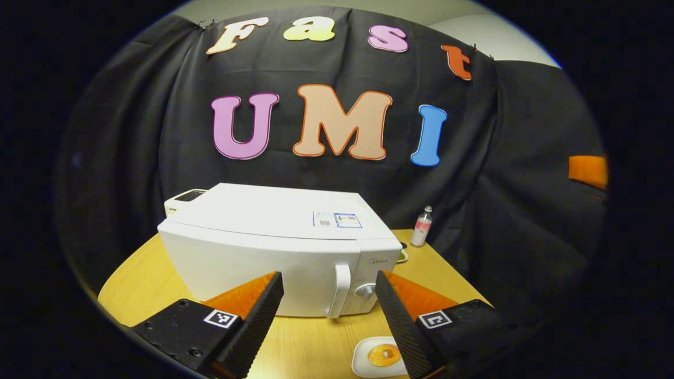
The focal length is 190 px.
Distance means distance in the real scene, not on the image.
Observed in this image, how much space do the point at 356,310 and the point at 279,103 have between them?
29.10 inches

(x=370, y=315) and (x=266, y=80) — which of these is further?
(x=266, y=80)

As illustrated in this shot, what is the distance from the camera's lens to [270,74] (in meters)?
0.552

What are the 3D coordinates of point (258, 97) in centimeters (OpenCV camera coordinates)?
(-28.8, -39.4, 57.4)

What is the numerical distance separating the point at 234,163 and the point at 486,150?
112.7cm

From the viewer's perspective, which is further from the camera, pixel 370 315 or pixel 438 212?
pixel 438 212

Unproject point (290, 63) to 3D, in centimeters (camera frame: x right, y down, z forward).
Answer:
(-17.3, -55.5, 54.7)

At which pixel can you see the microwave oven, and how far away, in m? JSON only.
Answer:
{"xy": [272, 254], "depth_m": 0.224}

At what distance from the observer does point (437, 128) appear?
64.1 centimetres

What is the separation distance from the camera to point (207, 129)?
604 millimetres

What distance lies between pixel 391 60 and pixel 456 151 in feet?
1.688

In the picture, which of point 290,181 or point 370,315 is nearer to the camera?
point 370,315

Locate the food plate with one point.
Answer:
[378,357]

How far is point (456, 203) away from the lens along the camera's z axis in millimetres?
743

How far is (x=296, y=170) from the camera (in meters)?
0.674

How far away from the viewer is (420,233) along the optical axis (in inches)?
23.93

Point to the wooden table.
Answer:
(138, 271)

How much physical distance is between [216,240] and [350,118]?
23.27 inches

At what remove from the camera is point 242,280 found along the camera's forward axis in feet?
0.761

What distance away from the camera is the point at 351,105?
1.994ft
